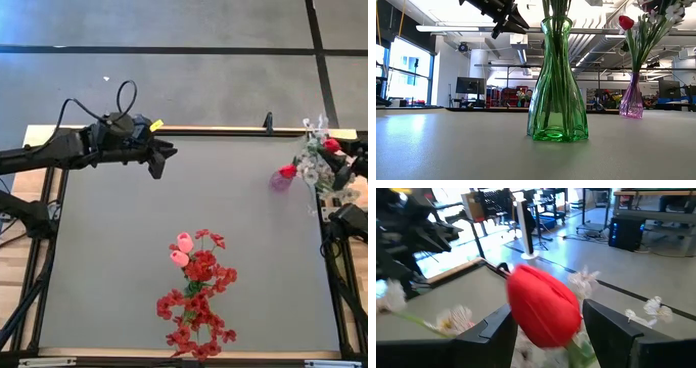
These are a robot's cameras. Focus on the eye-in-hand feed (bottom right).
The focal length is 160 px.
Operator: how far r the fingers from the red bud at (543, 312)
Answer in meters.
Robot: About 0.024 meters
